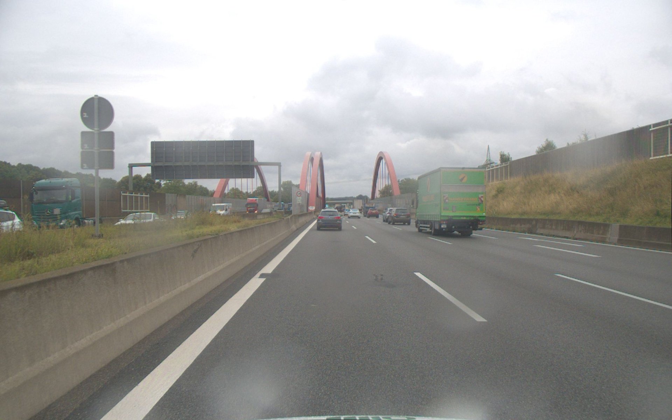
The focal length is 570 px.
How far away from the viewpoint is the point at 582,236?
1245 inches

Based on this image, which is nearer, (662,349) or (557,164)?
(662,349)

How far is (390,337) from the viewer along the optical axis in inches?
267

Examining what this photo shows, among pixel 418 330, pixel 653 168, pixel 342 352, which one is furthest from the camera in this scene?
pixel 653 168

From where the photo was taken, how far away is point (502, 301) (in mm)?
9635

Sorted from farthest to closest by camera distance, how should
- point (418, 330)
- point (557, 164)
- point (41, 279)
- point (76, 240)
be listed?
point (557, 164) > point (76, 240) > point (418, 330) > point (41, 279)

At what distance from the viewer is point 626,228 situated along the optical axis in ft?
89.1

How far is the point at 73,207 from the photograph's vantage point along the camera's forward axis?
126ft

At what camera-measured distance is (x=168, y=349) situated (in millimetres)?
6110

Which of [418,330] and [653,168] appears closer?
[418,330]

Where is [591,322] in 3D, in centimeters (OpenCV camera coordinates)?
(351, 155, 793)

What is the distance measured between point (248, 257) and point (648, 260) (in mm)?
12694

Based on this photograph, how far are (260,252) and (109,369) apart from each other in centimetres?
1219

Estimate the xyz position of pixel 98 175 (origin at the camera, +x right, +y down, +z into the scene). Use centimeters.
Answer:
(-553, -67, 1288)

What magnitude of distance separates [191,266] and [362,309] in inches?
114

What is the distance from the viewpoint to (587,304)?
9.33m

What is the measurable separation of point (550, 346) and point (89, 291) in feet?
16.2

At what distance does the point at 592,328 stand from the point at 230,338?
472 centimetres

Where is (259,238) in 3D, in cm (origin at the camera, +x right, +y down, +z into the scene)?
(-267, 98, 1839)

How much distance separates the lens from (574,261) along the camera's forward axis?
17.2 m

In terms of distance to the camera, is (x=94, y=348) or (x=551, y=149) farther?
(x=551, y=149)

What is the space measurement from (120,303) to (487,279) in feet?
28.3

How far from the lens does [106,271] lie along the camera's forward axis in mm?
5781
